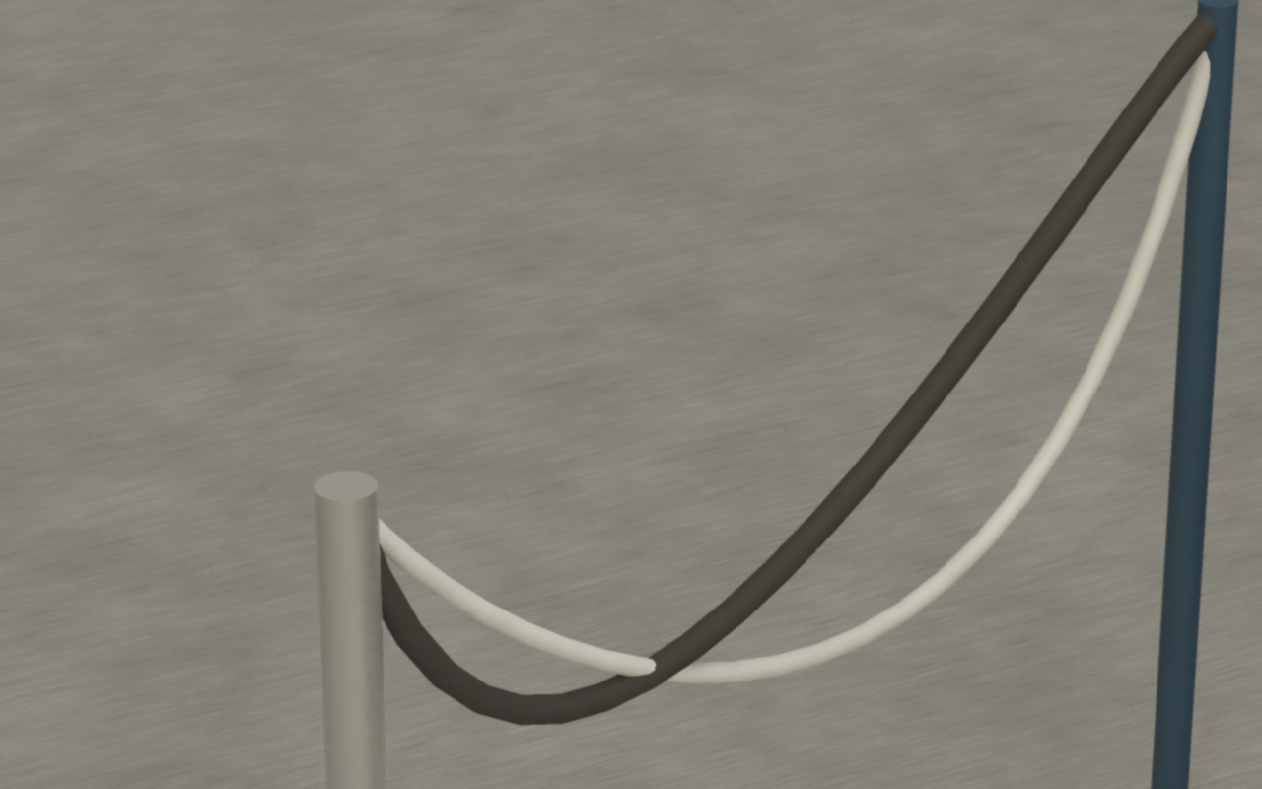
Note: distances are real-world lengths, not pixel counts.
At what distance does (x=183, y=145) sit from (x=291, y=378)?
0.31 meters

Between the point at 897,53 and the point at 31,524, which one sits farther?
the point at 897,53

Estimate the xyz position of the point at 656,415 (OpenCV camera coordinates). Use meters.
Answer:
(0.013, 0.011, 2.192)

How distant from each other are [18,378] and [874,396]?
438mm

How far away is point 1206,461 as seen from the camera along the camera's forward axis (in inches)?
63.78

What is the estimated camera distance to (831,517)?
58.68 inches

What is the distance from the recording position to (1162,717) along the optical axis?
1.67 metres

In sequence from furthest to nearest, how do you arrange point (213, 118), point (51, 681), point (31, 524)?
1. point (213, 118)
2. point (31, 524)
3. point (51, 681)

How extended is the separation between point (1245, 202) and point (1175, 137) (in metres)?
0.88

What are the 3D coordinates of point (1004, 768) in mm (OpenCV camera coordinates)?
(162, 162, 1888)

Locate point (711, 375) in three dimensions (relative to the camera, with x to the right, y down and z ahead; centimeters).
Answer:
(4.1, -1.0, 223.3)

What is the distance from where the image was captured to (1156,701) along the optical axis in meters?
1.67

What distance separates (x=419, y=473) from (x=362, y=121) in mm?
444

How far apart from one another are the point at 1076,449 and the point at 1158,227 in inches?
23.84

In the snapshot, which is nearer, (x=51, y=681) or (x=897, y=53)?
(x=51, y=681)

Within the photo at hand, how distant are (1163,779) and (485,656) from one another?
403mm

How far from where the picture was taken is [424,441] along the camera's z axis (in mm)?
2167

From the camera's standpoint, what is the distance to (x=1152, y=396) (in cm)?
221.0

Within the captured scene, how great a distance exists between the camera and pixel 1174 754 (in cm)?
167.4

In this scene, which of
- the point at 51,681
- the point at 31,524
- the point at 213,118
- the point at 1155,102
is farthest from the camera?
the point at 213,118

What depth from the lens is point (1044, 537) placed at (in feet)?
6.81

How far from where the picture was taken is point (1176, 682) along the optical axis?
166.0 centimetres
